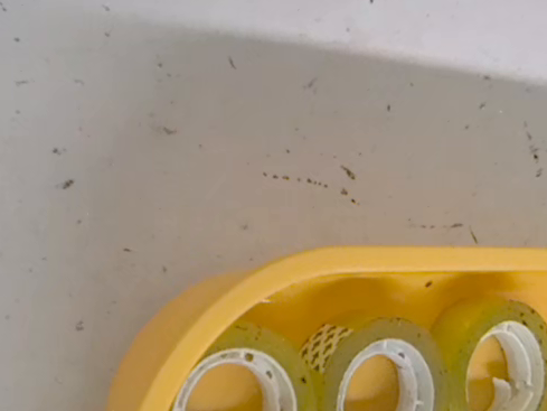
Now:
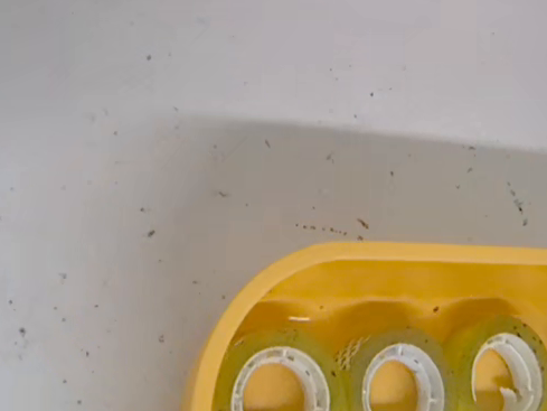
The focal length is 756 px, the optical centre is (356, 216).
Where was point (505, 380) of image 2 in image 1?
[498, 368]
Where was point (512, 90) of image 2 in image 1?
[542, 3]
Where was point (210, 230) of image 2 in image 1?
[150, 179]
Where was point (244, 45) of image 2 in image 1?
out of view
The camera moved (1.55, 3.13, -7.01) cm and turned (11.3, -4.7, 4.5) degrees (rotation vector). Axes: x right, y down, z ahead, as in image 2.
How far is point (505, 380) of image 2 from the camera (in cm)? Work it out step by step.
In image 1: (498, 368)
Lens distortion: small, but non-square pixels can throw off triangulation
Depth ≈ 32.0 cm
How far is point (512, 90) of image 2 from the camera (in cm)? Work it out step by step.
In image 1: (542, 3)
Lens distortion: small, but non-square pixels can throw off triangulation
Depth ≈ 35.6 cm
